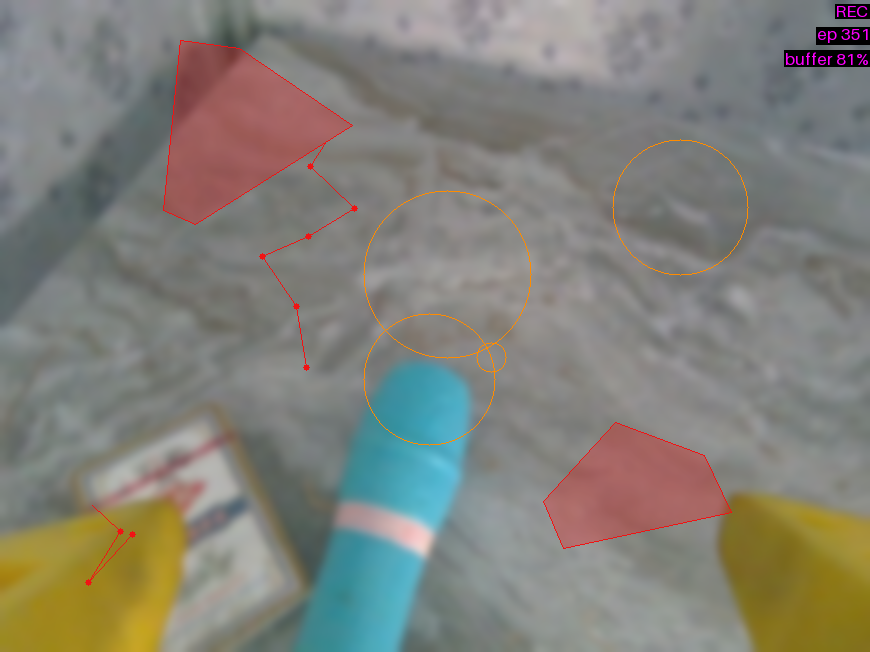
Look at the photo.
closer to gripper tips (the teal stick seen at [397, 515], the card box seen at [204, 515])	teal stick
